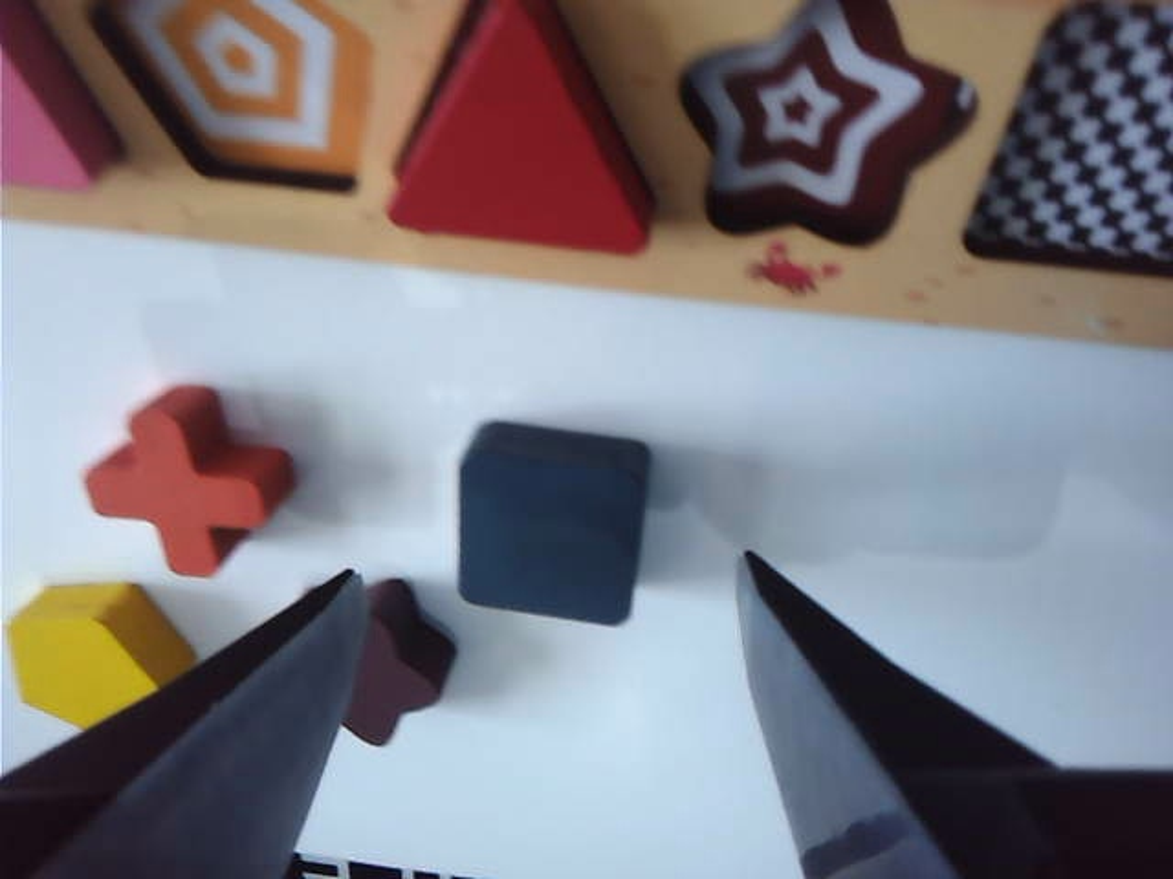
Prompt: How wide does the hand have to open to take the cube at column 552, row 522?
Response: About 3.2 centimeters

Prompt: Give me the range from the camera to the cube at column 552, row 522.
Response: About 14.5 centimeters

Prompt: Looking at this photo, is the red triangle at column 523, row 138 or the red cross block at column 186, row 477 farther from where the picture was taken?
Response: The red cross block

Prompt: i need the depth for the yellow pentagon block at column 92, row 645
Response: About 17.4 centimeters

